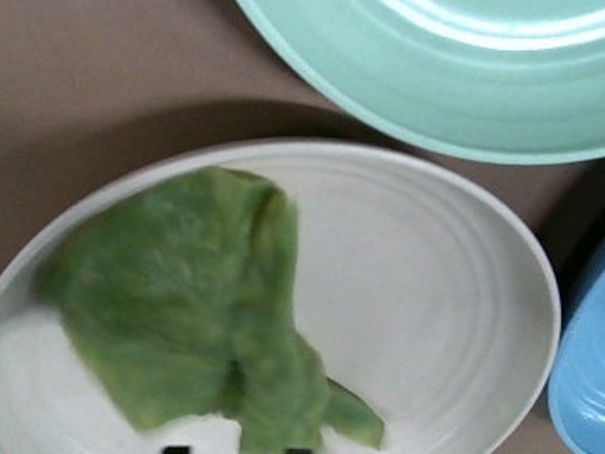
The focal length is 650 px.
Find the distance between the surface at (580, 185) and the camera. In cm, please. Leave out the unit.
21.8
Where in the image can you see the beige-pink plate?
(441, 286)
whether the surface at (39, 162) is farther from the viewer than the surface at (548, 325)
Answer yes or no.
No
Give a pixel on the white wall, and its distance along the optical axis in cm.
Can't see any white wall
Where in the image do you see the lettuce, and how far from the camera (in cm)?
(202, 303), 19.5 centimetres
